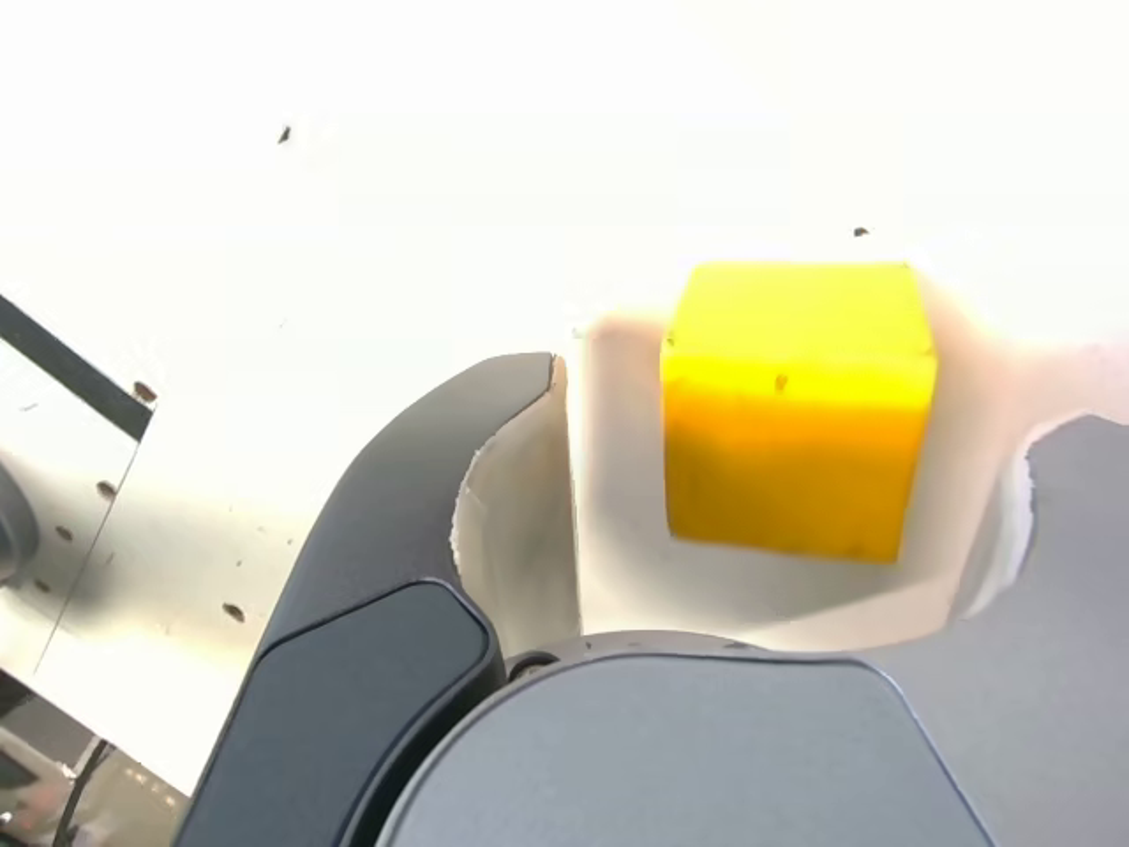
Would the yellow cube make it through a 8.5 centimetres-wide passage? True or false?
True.
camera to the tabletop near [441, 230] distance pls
Estimated at 15 centimetres.
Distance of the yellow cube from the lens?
Around 10 centimetres.
